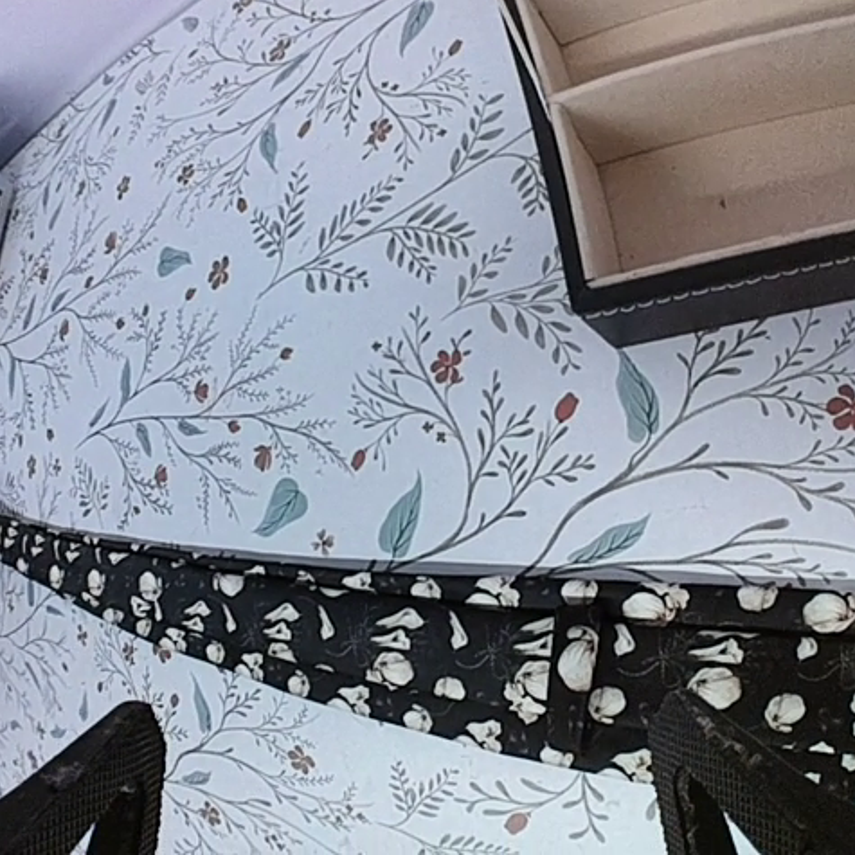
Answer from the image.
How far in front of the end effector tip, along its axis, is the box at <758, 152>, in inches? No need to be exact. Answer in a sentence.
The axial distance from the jaws to the box at <758, 152> is 5in.

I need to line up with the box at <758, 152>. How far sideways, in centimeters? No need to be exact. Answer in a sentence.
To line the gripper up with the box at <758, 152>, it needs to move 11cm right.

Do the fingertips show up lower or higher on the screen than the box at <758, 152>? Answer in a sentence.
In the photo, the fingertips appear lower than the box at <758, 152>.

